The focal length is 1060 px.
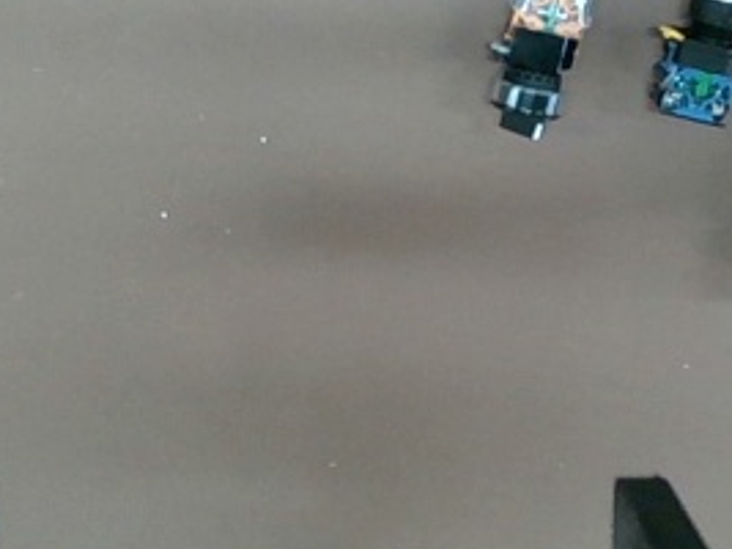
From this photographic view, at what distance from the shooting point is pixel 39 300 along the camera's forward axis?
0.583 meters

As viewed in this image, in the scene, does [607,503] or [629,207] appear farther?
[607,503]

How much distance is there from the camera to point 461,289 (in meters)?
0.571

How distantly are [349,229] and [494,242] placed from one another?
0.076m

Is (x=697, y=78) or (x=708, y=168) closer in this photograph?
(x=697, y=78)

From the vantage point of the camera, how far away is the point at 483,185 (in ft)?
1.799

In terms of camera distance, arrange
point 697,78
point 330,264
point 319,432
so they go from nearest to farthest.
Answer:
point 697,78, point 330,264, point 319,432

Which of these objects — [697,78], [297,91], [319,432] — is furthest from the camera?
[319,432]

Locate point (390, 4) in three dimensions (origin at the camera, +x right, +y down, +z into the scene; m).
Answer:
(0.012, -0.134, 0.514)

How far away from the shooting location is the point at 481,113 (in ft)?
1.750

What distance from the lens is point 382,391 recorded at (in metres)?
0.596

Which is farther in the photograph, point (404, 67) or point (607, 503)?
point (607, 503)

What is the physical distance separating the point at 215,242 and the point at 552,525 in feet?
0.822

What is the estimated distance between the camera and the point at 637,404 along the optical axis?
0.593m

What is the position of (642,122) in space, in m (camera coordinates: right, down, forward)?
(0.140, -0.078, 0.532)

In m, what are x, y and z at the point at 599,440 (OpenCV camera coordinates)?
(0.129, 0.090, 0.602)

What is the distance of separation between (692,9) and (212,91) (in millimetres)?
240

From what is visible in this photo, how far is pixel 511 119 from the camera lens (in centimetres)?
51.6

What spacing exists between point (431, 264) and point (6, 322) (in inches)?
9.23

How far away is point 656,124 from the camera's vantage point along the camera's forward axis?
532 millimetres

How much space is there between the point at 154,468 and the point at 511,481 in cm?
20.1

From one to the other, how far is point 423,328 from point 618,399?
114 mm

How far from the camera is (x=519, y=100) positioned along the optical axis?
504 mm
